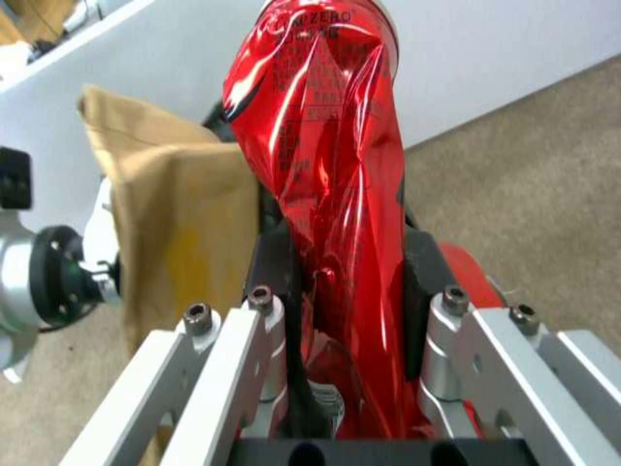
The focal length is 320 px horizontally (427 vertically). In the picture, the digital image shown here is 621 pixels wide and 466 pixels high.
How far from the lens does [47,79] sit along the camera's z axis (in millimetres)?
518

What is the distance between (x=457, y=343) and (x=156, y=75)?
59.5cm

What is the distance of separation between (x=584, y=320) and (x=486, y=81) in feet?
1.231

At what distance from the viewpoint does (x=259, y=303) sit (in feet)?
0.269

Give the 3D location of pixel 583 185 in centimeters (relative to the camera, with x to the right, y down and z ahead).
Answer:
(50.3, -6.5, 58.4)

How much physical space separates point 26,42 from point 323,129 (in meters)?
1.771

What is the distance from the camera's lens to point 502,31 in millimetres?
584

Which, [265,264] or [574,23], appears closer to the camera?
[265,264]

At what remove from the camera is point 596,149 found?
60.4 centimetres

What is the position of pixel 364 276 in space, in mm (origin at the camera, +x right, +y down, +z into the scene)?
(15, 10, 90)

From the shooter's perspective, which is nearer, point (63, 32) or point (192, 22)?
point (192, 22)

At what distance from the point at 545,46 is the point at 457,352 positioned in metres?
0.747

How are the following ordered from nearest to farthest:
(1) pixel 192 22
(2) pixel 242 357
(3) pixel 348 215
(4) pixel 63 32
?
(2) pixel 242 357, (3) pixel 348 215, (1) pixel 192 22, (4) pixel 63 32

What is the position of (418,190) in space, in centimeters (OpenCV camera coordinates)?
(23.4, -6.8, 69.5)

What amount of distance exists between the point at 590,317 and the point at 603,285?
0.158 ft

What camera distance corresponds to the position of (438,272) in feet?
0.307

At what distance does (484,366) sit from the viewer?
0.225 feet

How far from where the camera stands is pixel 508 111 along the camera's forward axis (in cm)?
70.2

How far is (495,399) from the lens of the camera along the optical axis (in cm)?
6.5

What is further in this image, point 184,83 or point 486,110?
point 486,110

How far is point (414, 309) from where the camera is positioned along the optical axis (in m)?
0.089

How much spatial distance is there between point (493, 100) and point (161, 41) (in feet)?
2.160

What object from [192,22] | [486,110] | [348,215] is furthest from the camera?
[486,110]
